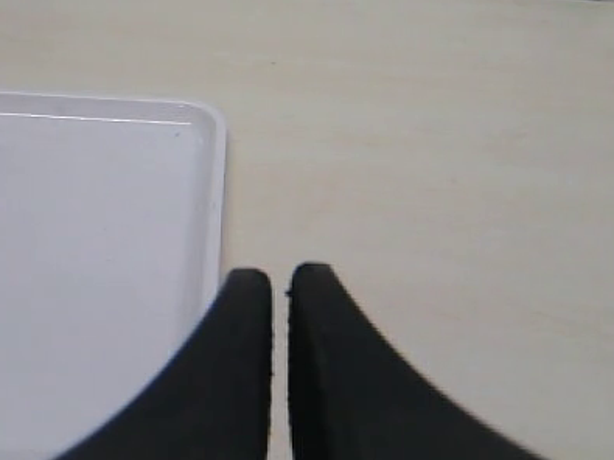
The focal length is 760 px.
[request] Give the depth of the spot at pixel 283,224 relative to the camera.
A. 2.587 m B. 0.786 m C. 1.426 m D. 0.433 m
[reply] D
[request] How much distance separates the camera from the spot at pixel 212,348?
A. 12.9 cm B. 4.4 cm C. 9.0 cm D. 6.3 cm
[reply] C
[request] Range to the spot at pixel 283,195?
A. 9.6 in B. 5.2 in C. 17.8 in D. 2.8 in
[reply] C
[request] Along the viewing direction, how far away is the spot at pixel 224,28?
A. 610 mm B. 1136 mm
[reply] A
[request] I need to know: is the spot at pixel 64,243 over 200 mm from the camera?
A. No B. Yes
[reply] B
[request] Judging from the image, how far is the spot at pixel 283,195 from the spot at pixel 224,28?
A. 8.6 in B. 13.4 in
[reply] A
